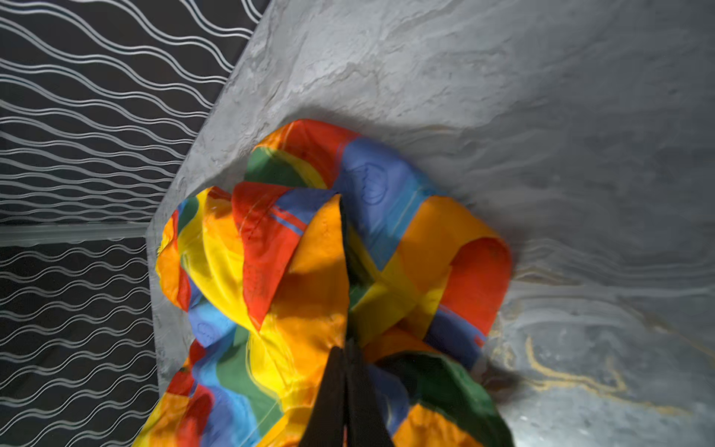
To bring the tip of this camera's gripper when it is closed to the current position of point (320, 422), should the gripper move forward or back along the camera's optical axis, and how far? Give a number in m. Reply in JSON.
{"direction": "back", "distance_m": 0.033}

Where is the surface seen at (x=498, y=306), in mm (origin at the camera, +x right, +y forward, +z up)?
(71, 115, -39)

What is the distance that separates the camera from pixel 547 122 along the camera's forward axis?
0.339 feet

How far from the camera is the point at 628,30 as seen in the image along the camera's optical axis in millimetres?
88

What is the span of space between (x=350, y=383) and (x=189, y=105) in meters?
0.456

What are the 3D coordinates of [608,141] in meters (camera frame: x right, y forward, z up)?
(0.097, 0.092, 0.026)

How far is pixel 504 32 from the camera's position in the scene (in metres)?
0.113

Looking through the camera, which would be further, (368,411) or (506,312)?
(506,312)

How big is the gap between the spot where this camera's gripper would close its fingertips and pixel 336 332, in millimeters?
25

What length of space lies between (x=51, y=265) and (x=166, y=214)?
37.4 centimetres

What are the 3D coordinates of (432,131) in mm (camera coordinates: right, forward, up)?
(48, 137, 44)

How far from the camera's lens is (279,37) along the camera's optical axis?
23.5cm

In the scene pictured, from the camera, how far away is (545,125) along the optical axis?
10.4cm

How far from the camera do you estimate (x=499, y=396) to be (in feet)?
0.385

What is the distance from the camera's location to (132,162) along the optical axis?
490 millimetres

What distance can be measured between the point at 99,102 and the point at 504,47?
493 millimetres

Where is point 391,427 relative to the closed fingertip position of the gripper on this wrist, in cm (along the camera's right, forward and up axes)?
(2.0, 0.6, -2.9)

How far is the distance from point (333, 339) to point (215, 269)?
0.111m

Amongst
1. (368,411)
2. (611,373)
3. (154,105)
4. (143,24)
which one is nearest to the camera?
(368,411)

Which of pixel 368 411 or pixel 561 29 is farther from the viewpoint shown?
pixel 561 29

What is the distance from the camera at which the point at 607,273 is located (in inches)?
3.65

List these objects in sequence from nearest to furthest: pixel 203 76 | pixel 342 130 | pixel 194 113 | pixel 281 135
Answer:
pixel 342 130
pixel 281 135
pixel 203 76
pixel 194 113

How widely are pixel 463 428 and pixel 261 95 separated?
0.945 ft

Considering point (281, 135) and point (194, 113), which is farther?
point (194, 113)

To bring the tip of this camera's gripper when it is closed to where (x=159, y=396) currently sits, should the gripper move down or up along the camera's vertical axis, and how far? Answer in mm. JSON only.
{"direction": "down", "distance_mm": 404}

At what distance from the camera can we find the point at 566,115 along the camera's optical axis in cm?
9.9

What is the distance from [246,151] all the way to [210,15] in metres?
0.149
